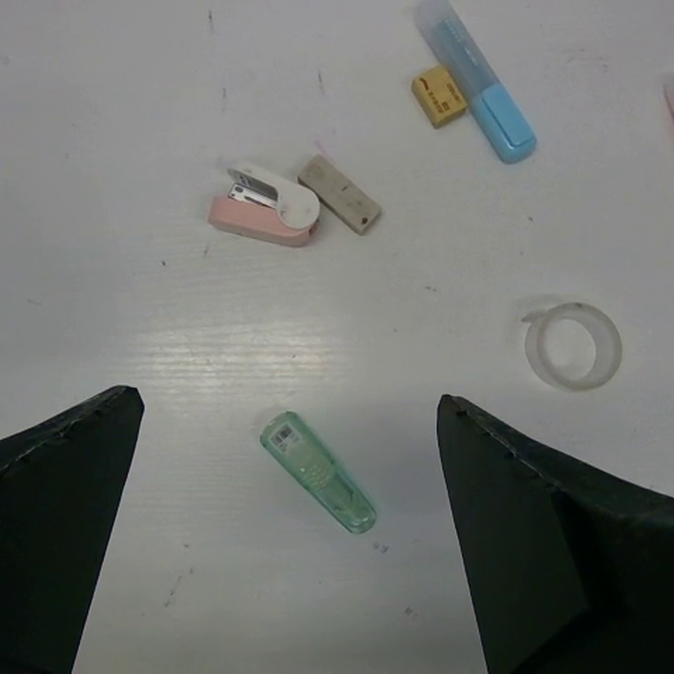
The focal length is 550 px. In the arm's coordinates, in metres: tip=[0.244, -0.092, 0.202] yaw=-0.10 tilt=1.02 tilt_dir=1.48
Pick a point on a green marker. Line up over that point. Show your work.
Green marker: pixel (320, 473)
Where the gripper would land: (303, 410)
Gap right in the picture ~ 0.011 m
Gap up in the picture ~ -0.037 m
Picture right, in the arm's axes = (cos(yaw), sin(yaw)) = (cos(-0.10), sin(-0.10)) = (0.995, -0.100)
Picture up, in the arm's axes = (-sin(yaw), cos(yaw)) = (0.100, 0.995)
Move = gap right * picture right + gap up * picture up = 0.011 * (0.995, -0.100) + (-0.037) * (0.100, 0.995) = (0.007, -0.038) m
Target = tip + move = (0.244, -0.092) + (0.007, -0.038) = (0.251, -0.130) m
Length of the move = sqrt(0.007**2 + (-0.038)**2) = 0.039 m
Lined up before moving (within 0.02 m)? 0.039 >= 0.02, so no
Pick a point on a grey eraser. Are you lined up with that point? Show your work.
Grey eraser: pixel (339, 194)
Where the gripper would land: (303, 410)
Gap right in the picture ~ 0.021 m
Gap up in the picture ~ 0.132 m
Picture right, in the arm's axes = (cos(yaw), sin(yaw)) = (cos(-0.10), sin(-0.10)) = (0.995, -0.100)
Picture up, in the arm's axes = (-sin(yaw), cos(yaw)) = (0.100, 0.995)
Move = gap right * picture right + gap up * picture up = 0.021 * (0.995, -0.100) + 0.132 * (0.100, 0.995) = (0.034, 0.129) m
Target = tip + move = (0.244, -0.092) + (0.034, 0.129) = (0.278, 0.037) m
Length of the move = sqrt(0.034**2 + 0.129**2) = 0.133 m
Lined up (within 0.02 m)? 0.133 >= 0.02, so no
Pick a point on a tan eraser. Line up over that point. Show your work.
Tan eraser: pixel (437, 96)
Where the gripper would land: (303, 410)
Gap right in the picture ~ 0.083 m
Gap up in the picture ~ 0.194 m
Picture right, in the arm's axes = (cos(yaw), sin(yaw)) = (cos(-0.10), sin(-0.10)) = (0.995, -0.100)
Picture up, in the arm's axes = (-sin(yaw), cos(yaw)) = (0.100, 0.995)
Move = gap right * picture right + gap up * picture up = 0.083 * (0.995, -0.100) + 0.194 * (0.100, 0.995) = (0.102, 0.185) m
Target = tip + move = (0.244, -0.092) + (0.102, 0.185) = (0.346, 0.093) m
Length of the move = sqrt(0.102**2 + 0.185**2) = 0.211 m
Lined up before moving (within 0.02 m)? 0.211 >= 0.02, so no
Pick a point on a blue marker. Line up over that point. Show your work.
Blue marker: pixel (479, 83)
Where the gripper would land: (303, 410)
Gap right in the picture ~ 0.108 m
Gap up in the picture ~ 0.201 m
Picture right, in the arm's axes = (cos(yaw), sin(yaw)) = (cos(-0.10), sin(-0.10)) = (0.995, -0.100)
Picture up, in the arm's axes = (-sin(yaw), cos(yaw)) = (0.100, 0.995)
Move = gap right * picture right + gap up * picture up = 0.108 * (0.995, -0.100) + 0.201 * (0.100, 0.995) = (0.128, 0.189) m
Target = tip + move = (0.244, -0.092) + (0.128, 0.189) = (0.372, 0.097) m
Length of the move = sqrt(0.128**2 + 0.189**2) = 0.228 m
Lined up before moving (within 0.02 m)? 0.228 >= 0.02, so no
